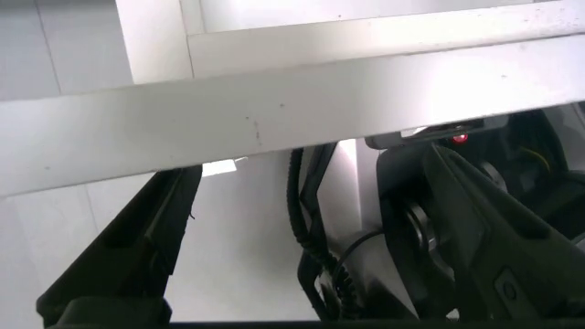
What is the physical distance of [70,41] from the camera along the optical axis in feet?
1.705

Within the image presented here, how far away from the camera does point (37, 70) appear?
52.0cm

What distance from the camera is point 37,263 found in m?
0.580

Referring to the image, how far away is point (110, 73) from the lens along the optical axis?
1.783ft

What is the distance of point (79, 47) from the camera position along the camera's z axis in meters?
0.524

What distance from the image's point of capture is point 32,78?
51.9cm

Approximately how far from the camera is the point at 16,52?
1.670 ft
